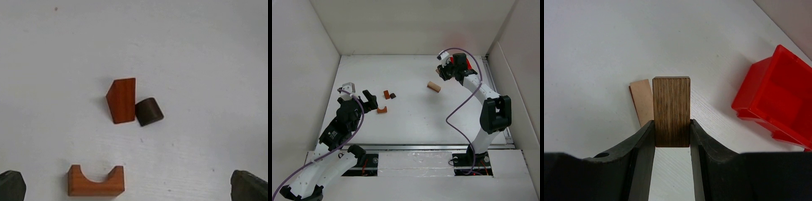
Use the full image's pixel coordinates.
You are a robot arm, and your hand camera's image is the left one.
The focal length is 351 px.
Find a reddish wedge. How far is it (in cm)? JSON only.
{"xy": [121, 100], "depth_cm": 43.2}
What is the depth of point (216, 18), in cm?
57.1
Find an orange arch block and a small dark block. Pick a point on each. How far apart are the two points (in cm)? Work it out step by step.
Orange arch block: at (96, 180), depth ≈ 40.8 cm
Small dark block: at (149, 111), depth ≈ 44.7 cm
Offset in the image plane ≈ 10.5 cm
Depth offset = 44.7 − 40.8 = 3.9 cm
Total distance = √(offset in the image plane² + depth offset²) = √(10.5² + 3.9²) = 11.2 cm
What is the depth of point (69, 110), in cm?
42.7
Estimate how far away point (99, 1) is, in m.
0.502
